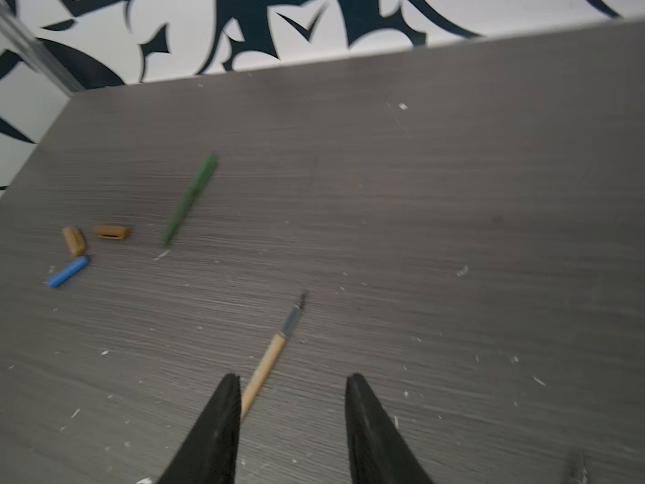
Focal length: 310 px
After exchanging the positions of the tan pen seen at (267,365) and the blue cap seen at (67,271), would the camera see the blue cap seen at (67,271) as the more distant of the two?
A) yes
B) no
B) no
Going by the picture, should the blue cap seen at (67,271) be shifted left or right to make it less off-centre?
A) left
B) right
B) right
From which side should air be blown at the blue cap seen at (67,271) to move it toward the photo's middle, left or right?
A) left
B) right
A) left
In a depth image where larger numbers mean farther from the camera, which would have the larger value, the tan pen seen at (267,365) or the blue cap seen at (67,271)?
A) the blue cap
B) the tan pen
A) the blue cap
